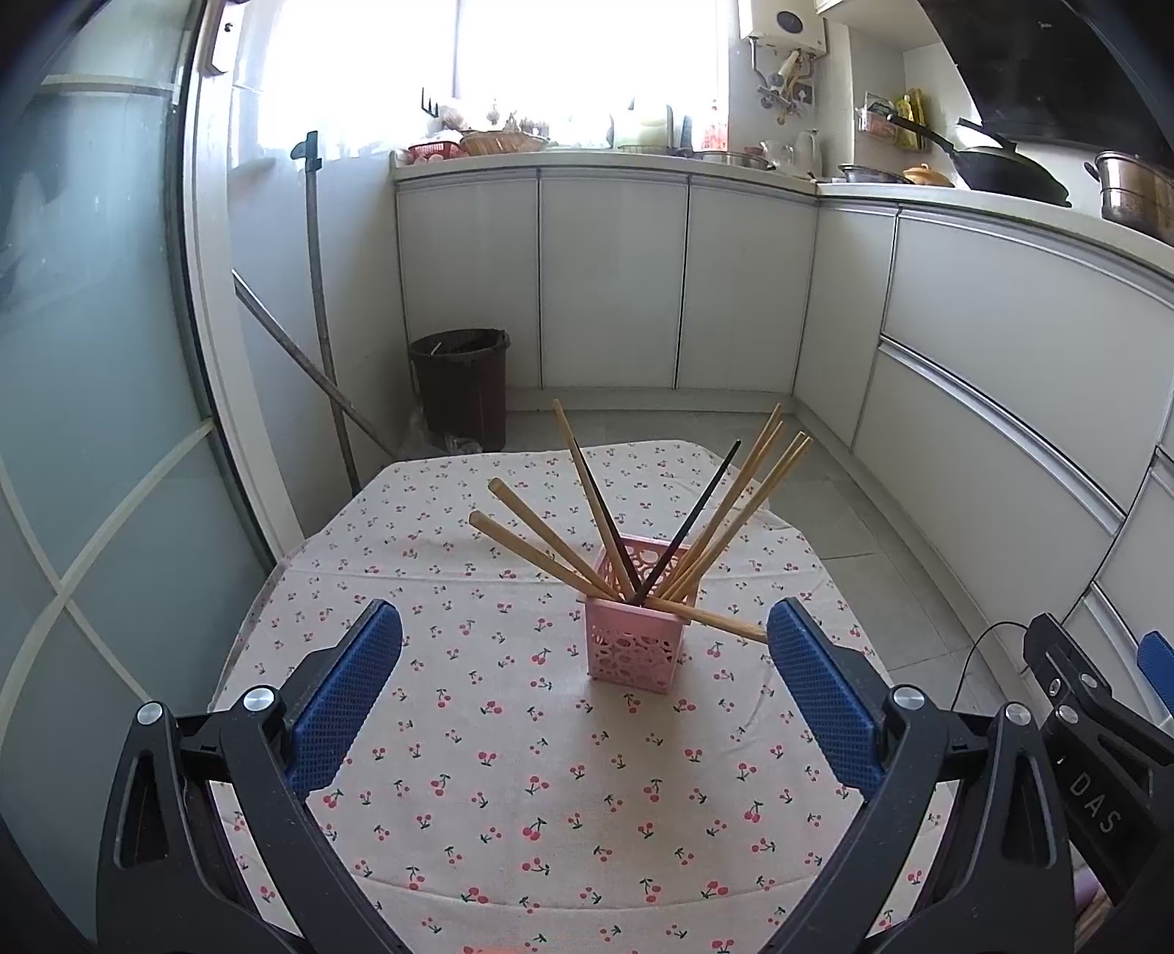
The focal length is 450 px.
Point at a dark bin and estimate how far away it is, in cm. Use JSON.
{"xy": [463, 386], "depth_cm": 102.2}
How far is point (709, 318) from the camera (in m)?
1.234
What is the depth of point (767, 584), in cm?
43.7
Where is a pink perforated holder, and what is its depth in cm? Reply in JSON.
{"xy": [635, 646], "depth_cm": 31.1}
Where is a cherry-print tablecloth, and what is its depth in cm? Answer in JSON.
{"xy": [514, 771], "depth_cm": 27.5}
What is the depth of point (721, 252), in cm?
112.4
